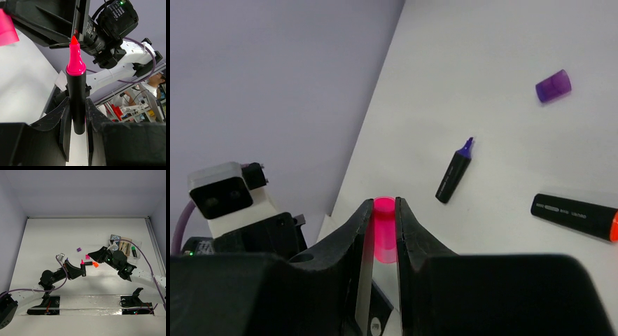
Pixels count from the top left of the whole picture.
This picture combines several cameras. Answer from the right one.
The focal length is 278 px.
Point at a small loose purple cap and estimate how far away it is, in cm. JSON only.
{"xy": [553, 85], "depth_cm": 29.0}
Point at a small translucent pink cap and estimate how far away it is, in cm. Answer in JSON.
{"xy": [384, 227], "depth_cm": 15.2}
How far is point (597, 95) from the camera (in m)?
0.265
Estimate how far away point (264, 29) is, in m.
0.585
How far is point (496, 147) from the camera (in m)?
0.348
